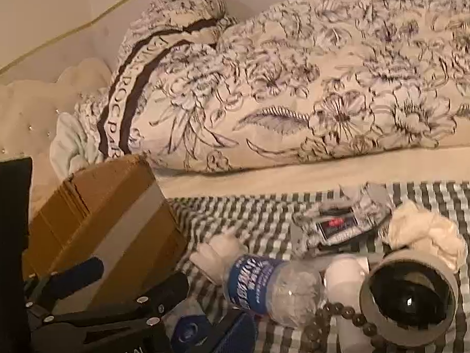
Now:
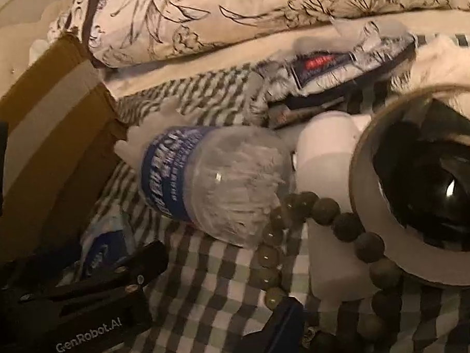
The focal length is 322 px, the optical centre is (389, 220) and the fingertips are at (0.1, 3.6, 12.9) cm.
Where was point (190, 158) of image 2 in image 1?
[269, 281]
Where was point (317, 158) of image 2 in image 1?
[339, 284]
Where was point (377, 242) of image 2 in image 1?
[373, 327]
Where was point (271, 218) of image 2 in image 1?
[315, 315]
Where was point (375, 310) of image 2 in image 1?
out of view
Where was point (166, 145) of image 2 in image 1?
[248, 269]
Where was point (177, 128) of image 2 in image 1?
[250, 257]
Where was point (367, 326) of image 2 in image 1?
out of view
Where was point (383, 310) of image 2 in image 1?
out of view
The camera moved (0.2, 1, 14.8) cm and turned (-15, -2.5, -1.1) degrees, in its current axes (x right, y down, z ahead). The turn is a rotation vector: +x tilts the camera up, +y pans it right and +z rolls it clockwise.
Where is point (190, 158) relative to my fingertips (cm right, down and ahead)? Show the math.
Same point in image 1: (269, 281)
Lens distortion: too large to triangulate
Depth ≈ 13.6 cm
Right of the camera ≈ -9.9 cm
Down from the camera ≈ -3.1 cm
From the fingertips = (right, down, depth) - fingertips = (-9.9, -3.1, 13.6) - (0.1, 3.6, 12.9) = (-10.0, -6.7, 0.7) cm
Between the fingers? no
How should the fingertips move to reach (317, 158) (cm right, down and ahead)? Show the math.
Same point in image 1: (339, 284)
Lens distortion: too large to triangulate
Depth ≈ 15.4 cm
Right of the camera ≈ -3.6 cm
Down from the camera ≈ -3.1 cm
From the fingertips = (right, down, depth) - fingertips = (-3.6, -3.1, 15.4) - (0.1, 3.6, 12.9) = (-3.7, -6.7, 2.5) cm
Between the fingers? no
